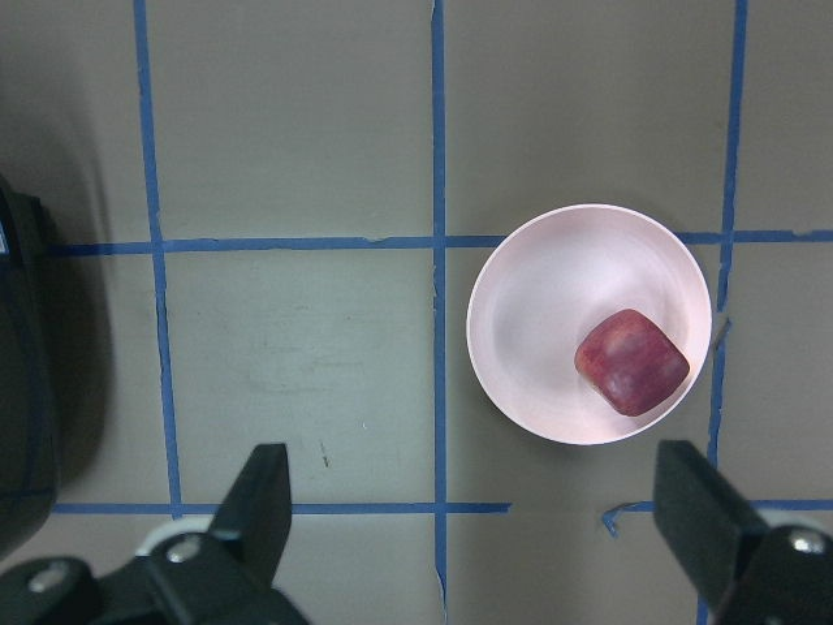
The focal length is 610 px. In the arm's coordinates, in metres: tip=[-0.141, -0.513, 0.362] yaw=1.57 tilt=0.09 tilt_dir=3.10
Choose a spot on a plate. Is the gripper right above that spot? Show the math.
Plate: pixel (532, 314)
Where the gripper would land: (449, 304)
Gap right in the picture ≈ 0.070 m
Gap up in the picture ≈ -0.009 m
Picture right, in the arm's axes = (cos(yaw), sin(yaw)) = (cos(1.57), sin(1.57)) = (0.001, 1.000)
Picture up, in the arm's axes = (-sin(yaw), cos(yaw)) = (-1.000, 0.001)
Move = gap right * picture right + gap up * picture up = 0.070 * (0.001, 1.000) + (-0.009) * (-1.000, 0.001) = (0.009, 0.070) m
Goal = tip + move = (-0.141, -0.513) + (0.009, 0.070) = (-0.132, -0.443) m
Distance to move = sqrt(0.009^2 + 0.070^2) = 0.071 m
Lined up (within 0.02 m)? 0.071 >= 0.02, so no
